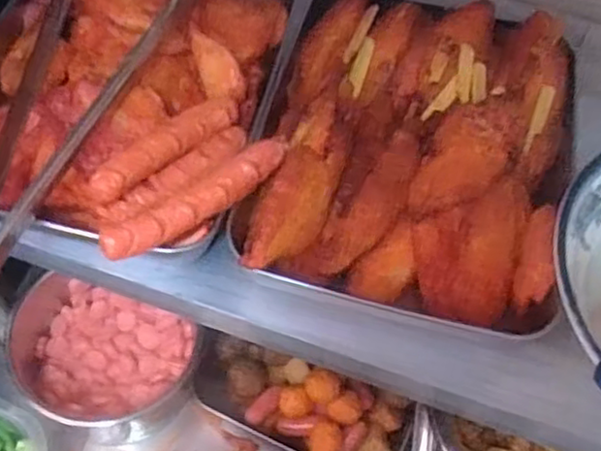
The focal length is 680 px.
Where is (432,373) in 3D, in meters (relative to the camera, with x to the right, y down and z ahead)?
(0.084, 0.095, 0.434)

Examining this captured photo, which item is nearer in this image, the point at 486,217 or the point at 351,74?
the point at 486,217

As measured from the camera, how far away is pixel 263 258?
36.6cm

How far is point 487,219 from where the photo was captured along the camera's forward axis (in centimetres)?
41.4

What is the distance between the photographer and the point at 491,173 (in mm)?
418

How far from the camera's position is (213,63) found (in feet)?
1.490

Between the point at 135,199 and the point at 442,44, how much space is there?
223 mm

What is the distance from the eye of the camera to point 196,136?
1.366 feet

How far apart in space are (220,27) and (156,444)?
1.216 ft

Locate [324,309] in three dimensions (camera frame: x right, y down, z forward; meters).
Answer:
(0.015, 0.053, 0.423)

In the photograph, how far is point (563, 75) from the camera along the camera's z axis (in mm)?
463

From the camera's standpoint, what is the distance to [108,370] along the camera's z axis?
1.917 ft

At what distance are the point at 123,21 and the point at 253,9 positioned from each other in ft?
0.339

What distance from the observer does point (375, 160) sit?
422 millimetres

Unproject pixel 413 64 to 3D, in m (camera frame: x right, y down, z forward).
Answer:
(0.073, -0.104, 0.452)

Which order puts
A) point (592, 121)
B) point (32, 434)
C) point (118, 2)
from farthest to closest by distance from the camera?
1. point (592, 121)
2. point (32, 434)
3. point (118, 2)

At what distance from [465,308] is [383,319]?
50mm

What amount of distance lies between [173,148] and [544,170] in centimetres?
24.1

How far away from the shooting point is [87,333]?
603 mm

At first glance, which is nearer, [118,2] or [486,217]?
[486,217]

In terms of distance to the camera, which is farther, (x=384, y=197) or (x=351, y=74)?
(x=351, y=74)

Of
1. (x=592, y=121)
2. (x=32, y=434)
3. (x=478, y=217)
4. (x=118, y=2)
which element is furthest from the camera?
(x=592, y=121)

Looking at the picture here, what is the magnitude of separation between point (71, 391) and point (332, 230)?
0.299 metres
